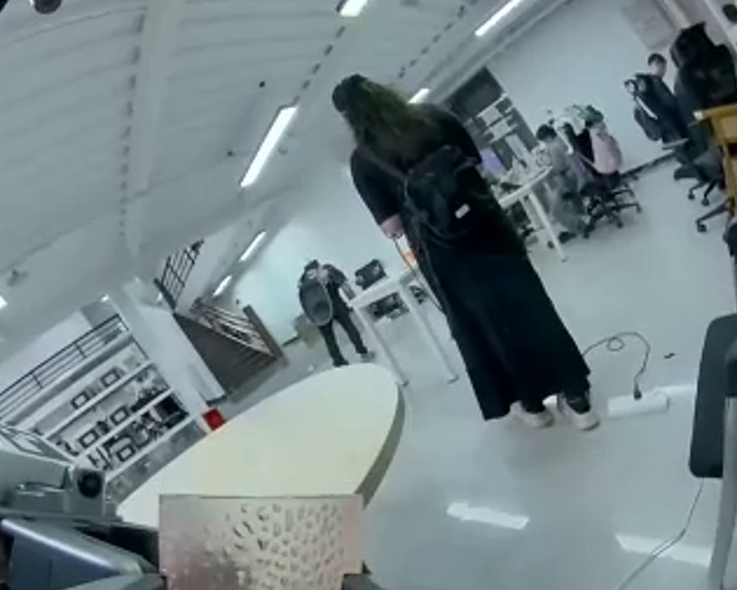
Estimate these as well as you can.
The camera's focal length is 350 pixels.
[request] Depth-wise, which is further back, pixel (69, 169) or pixel (57, 132)?
a) pixel (69, 169)
b) pixel (57, 132)
[reply] a
[request] Depth-wise, which is further back, pixel (52, 504) or pixel (66, 202)?
a) pixel (66, 202)
b) pixel (52, 504)
[reply] a
[request] Depth-wise, which is further back, pixel (97, 394) or pixel (398, 401)?
a) pixel (97, 394)
b) pixel (398, 401)
[reply] a
[request] What depth would a depth sensor at the camera report for pixel (398, 410)?
a) 0.51 metres
b) 0.25 metres
[reply] a
